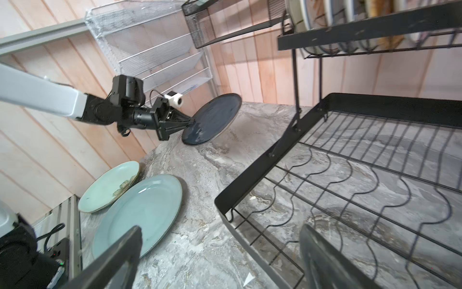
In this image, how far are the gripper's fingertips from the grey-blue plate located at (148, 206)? 388 mm.
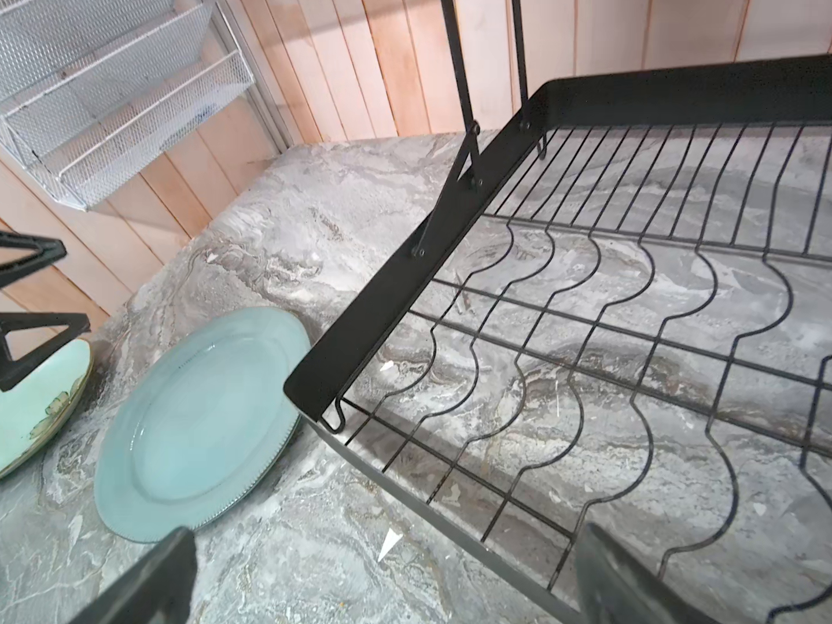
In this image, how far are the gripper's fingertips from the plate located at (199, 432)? 323 mm.
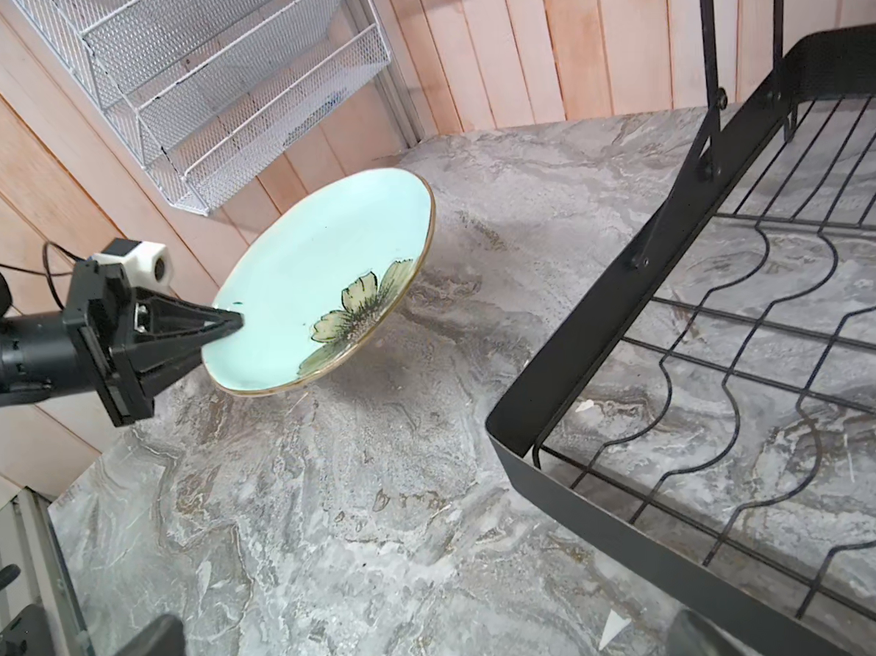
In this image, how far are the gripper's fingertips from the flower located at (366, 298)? 278 mm.
